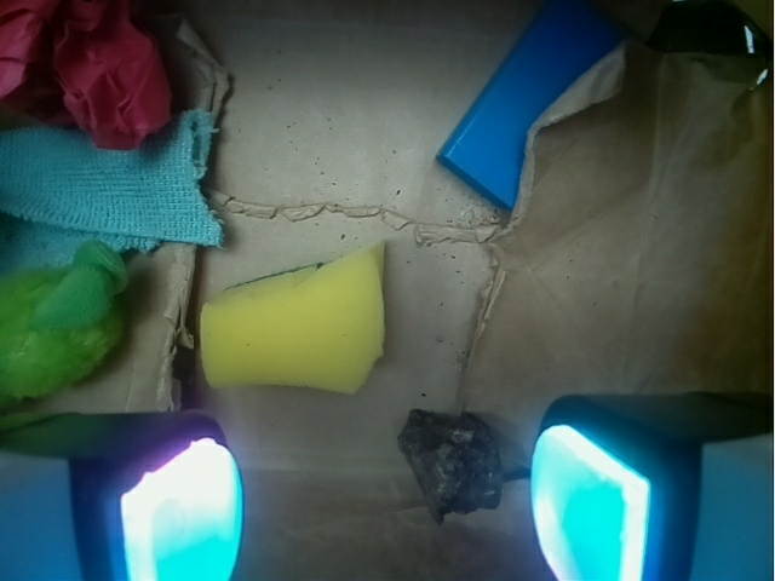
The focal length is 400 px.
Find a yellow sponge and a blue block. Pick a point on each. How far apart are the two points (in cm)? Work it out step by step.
Yellow sponge: pixel (305, 327), depth: about 11.8 cm
Blue block: pixel (569, 36), depth: about 11.0 cm
Difference in the image plane: about 11.5 cm
Depth difference = 11.8 - 11.0 = 0.8 cm
Straight-line distance = sqrt(difference in the image plane^2 + depth difference^2) = sqrt(11.5^2 + 0.8^2) = 11.5 cm
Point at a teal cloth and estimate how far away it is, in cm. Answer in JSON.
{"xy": [70, 193], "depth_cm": 12.6}
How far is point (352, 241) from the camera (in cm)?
14.2
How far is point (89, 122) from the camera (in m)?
0.094
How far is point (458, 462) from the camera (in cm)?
12.5
